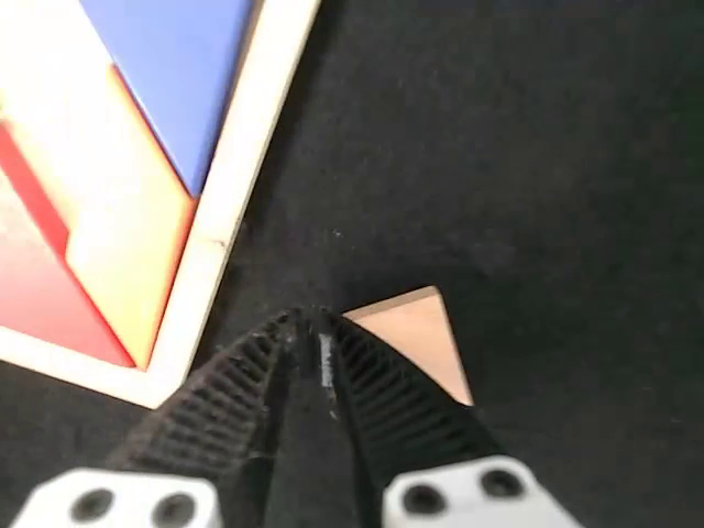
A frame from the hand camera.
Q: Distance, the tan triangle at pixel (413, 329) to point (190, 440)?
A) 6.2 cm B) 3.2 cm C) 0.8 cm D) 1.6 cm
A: A
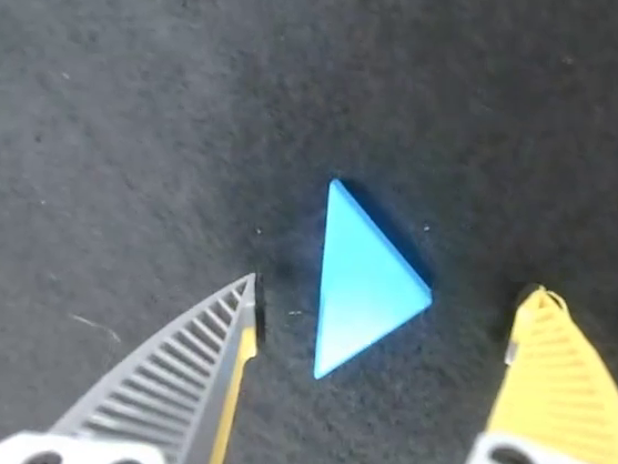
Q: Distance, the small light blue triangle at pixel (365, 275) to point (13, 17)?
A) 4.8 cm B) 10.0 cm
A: B
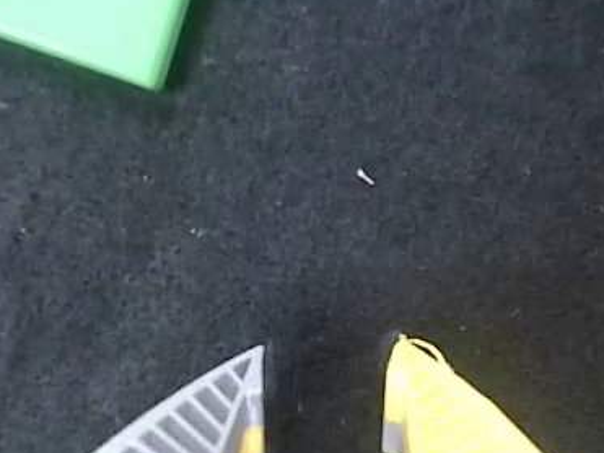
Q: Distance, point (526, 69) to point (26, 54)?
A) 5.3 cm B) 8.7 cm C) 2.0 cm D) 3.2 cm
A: B
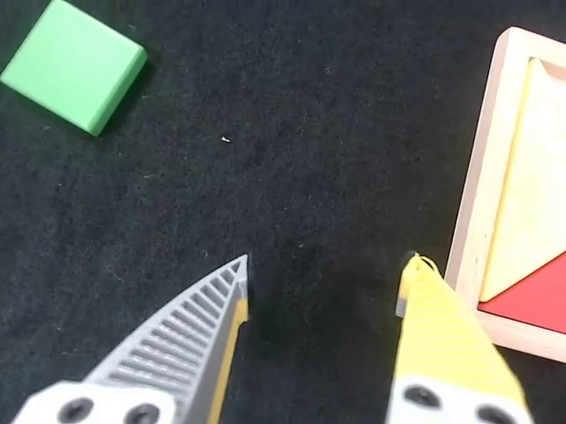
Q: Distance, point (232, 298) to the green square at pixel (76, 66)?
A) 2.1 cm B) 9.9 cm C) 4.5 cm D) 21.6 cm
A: B
